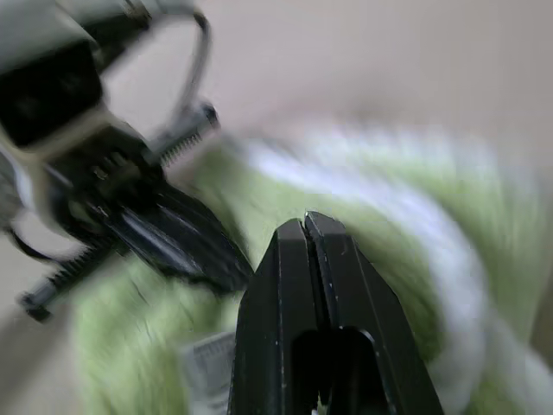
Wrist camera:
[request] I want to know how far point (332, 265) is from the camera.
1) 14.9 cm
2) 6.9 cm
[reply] 2
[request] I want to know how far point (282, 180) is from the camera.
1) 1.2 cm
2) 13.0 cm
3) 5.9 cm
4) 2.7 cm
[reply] 2
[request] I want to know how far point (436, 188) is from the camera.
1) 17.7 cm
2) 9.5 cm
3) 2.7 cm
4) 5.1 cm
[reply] 2
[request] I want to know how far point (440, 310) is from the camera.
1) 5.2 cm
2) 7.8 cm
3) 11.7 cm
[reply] 2
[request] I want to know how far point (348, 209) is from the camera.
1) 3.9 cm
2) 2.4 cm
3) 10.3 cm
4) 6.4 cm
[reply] 3
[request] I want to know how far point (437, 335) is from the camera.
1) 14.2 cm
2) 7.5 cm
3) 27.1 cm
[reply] 2
